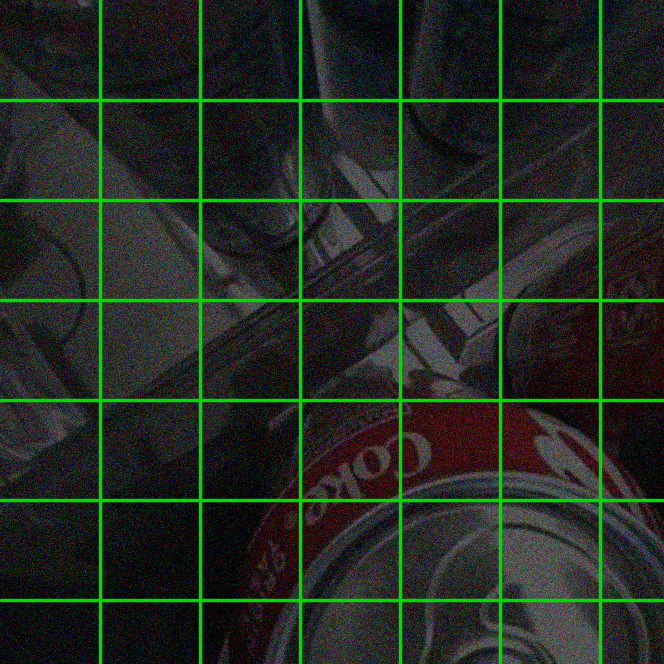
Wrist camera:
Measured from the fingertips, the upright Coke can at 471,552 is 4 centimetres away.
